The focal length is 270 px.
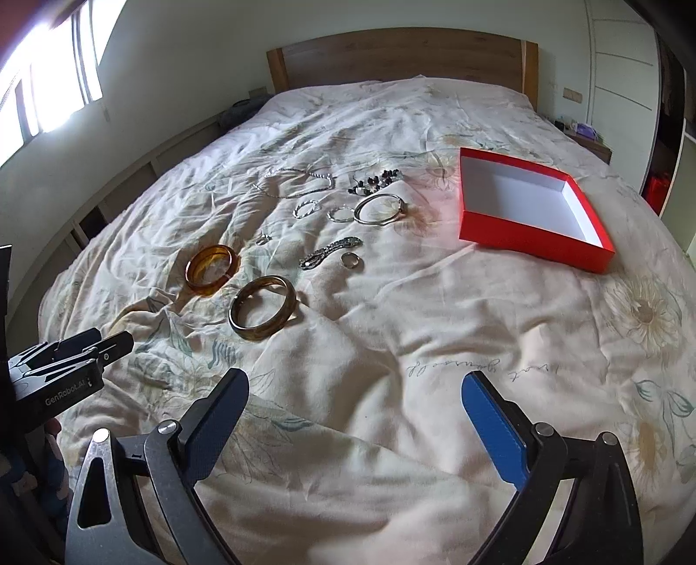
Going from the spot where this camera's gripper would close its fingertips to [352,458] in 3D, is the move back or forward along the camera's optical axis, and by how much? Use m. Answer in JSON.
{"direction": "forward", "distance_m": 0.023}

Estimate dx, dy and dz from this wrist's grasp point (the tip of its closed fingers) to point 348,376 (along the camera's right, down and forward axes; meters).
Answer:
(-0.006, 0.025, 0.070)

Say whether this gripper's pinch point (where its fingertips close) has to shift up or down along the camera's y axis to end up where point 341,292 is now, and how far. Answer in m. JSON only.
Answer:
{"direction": "up", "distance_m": 0.040}

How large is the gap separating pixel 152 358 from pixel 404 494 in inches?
9.69

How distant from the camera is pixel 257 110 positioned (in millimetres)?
1509

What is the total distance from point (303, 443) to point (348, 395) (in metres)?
0.05

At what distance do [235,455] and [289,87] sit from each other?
216.1 cm

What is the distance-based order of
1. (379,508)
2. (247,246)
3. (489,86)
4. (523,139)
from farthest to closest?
1. (489,86)
2. (523,139)
3. (247,246)
4. (379,508)

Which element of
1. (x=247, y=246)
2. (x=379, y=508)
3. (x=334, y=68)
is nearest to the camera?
(x=379, y=508)

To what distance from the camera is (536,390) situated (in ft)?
0.52

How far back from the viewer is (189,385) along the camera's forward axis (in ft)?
0.60

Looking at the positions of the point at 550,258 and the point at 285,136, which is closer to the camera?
the point at 550,258

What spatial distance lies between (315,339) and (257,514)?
0.491 ft

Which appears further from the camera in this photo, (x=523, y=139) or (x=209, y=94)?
(x=209, y=94)

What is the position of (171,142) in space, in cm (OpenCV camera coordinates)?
(-119.9, -100.7, 123.6)

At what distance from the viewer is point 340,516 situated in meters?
0.13

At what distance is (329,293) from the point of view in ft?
0.86

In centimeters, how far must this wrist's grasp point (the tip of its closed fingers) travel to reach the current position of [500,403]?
7.1

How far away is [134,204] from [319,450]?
92.5cm

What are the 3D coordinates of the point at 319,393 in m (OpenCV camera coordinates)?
(-0.026, 0.072, 0.189)

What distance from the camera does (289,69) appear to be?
1383 millimetres

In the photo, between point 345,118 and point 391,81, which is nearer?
point 345,118

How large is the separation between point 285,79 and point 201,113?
66.3 centimetres

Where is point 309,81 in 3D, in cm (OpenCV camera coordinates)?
(-31.7, -152.8, 143.6)

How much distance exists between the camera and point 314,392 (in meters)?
0.19

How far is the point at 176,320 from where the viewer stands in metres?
0.24

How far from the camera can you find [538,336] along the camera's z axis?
0.19 metres
